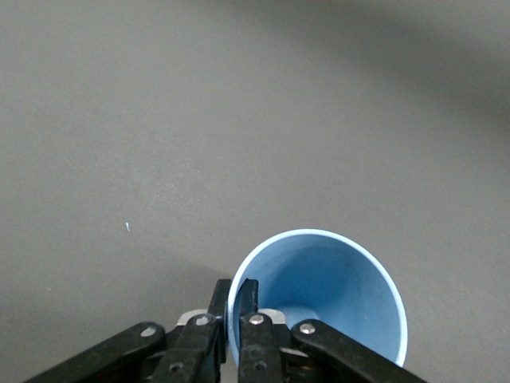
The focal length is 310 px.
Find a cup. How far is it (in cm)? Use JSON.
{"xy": [314, 274], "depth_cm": 19.1}
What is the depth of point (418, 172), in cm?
30.9
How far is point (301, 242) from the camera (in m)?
0.168
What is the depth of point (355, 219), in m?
0.289
